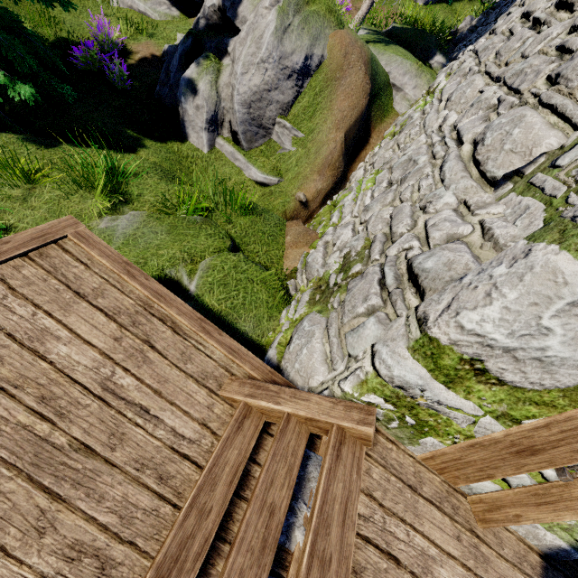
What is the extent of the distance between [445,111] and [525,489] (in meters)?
5.11

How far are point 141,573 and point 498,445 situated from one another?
7.16 feet

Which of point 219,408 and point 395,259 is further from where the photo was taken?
point 395,259

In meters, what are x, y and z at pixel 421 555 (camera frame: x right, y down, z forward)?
(0.80, 1.61, 1.74)

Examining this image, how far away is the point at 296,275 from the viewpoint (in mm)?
4434

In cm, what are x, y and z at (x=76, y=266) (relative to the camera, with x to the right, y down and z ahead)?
(-162, -17, 220)

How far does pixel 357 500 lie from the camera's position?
169 centimetres

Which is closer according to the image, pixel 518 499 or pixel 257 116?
pixel 518 499

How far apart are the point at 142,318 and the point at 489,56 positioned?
21.1 ft

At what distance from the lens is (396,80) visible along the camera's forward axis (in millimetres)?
7434

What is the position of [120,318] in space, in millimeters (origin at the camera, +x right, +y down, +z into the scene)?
(-1252, 218, 2148)

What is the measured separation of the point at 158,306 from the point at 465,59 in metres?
7.88

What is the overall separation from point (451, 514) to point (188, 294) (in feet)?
10.7

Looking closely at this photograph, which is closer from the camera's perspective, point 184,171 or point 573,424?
point 573,424

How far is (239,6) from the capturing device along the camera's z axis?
18.5ft

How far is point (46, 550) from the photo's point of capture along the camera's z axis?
4.35 feet

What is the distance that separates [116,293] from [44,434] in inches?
40.4

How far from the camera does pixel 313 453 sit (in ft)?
7.58

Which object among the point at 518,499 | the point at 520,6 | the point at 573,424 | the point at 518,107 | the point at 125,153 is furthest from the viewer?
the point at 520,6

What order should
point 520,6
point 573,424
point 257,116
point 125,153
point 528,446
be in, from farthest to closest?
point 520,6 → point 257,116 → point 125,153 → point 528,446 → point 573,424

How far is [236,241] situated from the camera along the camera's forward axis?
4.65m

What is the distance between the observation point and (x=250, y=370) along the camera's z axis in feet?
8.05

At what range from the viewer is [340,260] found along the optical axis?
3824 millimetres
